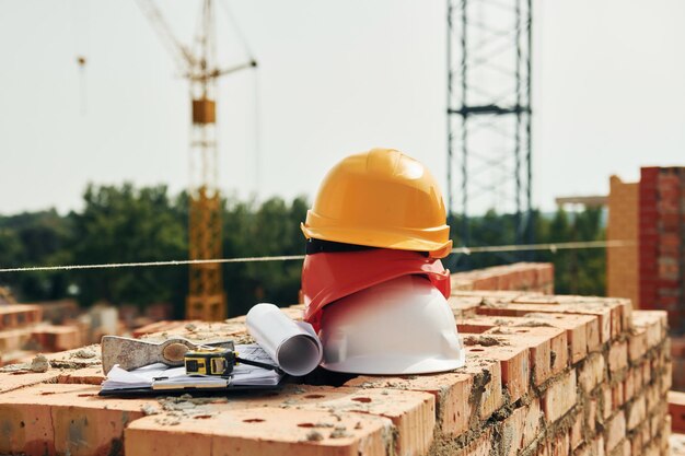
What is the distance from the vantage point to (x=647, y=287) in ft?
35.2

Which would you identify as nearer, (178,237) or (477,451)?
(477,451)

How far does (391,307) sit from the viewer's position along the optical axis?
8.99 ft

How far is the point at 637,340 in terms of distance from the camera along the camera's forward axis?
5129 mm

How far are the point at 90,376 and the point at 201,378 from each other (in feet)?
1.66

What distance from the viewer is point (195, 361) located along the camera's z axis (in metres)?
2.46

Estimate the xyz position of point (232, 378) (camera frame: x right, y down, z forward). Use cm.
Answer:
(-33, 46, 243)

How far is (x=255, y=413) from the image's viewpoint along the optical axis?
2.14 m

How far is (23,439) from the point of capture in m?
2.31

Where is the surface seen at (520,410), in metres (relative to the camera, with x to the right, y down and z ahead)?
(0.69, 0.71, 3.10)

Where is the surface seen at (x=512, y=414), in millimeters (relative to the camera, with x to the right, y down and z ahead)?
(639, 702, 3008)

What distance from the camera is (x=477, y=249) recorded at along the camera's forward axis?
7414 mm

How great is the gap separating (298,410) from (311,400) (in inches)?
5.7

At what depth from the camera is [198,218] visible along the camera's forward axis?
145 feet

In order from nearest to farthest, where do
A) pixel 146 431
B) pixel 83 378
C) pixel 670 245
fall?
pixel 146 431 → pixel 83 378 → pixel 670 245

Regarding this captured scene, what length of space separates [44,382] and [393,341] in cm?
118

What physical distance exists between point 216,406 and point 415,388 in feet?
2.01

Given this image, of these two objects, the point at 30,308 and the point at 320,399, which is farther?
the point at 30,308

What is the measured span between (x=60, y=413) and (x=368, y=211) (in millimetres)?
1195

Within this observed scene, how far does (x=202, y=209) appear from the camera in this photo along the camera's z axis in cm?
4375

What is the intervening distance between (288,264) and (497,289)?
40.5 metres

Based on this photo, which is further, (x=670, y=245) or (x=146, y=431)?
(x=670, y=245)

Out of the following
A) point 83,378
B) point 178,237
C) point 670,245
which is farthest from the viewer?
point 178,237
